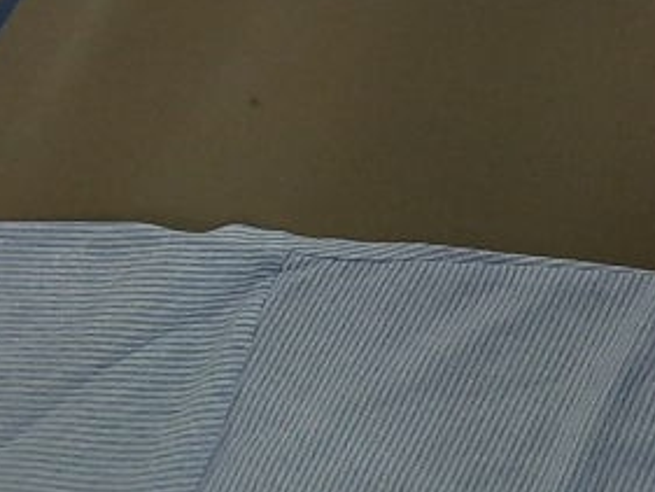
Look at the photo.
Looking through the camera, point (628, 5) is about 15.1 inches away.
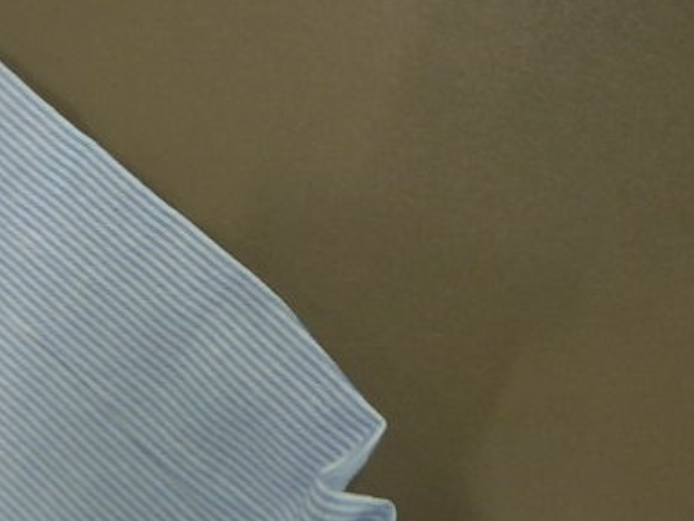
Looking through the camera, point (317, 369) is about 8.4 inches away.
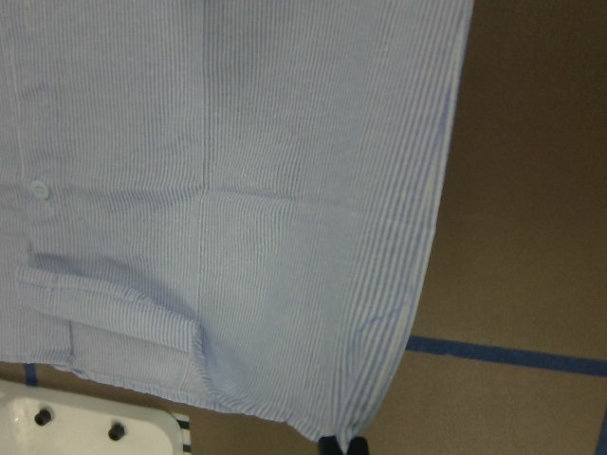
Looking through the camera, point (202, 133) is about 9.3 inches away.
